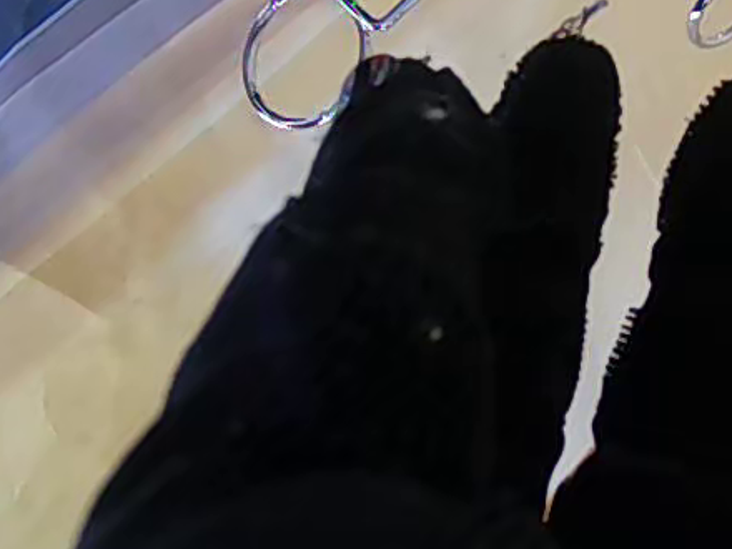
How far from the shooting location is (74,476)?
538mm

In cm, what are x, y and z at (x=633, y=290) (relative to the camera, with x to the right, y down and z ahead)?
(13.3, 0.8, 44.1)

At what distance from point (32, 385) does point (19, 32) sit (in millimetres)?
224

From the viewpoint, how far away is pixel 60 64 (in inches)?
23.58

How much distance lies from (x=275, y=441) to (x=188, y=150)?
1.622ft

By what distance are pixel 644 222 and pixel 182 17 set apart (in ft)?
0.996

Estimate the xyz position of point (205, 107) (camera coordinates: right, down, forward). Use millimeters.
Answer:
(-88, -97, 544)

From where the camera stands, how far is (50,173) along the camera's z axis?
1.918 feet

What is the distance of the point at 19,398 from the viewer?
562 millimetres

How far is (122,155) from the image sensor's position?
0.564 metres

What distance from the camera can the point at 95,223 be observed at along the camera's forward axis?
0.562 meters

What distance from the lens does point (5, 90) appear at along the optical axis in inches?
24.29

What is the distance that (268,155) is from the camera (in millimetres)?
526

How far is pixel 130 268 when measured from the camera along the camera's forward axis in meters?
0.546

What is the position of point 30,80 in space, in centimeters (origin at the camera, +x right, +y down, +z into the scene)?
(-20.0, -12.2, 60.8)

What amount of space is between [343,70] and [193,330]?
0.533 ft
